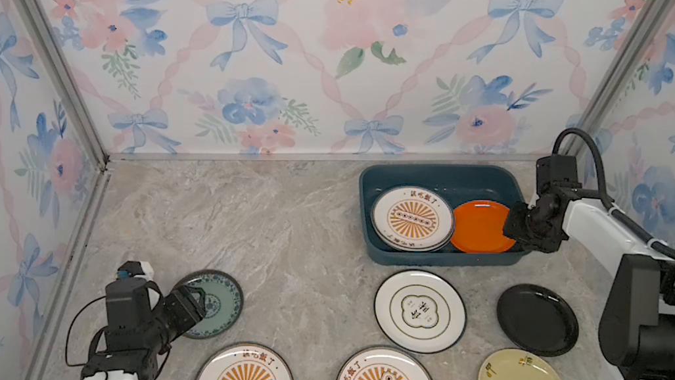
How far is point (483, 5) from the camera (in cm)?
97.0
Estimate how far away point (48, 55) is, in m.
1.003
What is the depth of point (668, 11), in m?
0.934
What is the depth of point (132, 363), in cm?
61.5
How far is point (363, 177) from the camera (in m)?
1.106
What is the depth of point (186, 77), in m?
1.091
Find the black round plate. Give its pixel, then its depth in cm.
(535, 320), 94.3 cm
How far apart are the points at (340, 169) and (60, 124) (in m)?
0.649
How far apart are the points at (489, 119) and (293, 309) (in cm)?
66.0
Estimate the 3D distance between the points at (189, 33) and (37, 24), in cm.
28.7
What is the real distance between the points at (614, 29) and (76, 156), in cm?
121.9
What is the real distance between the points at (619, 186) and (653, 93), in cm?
21.0
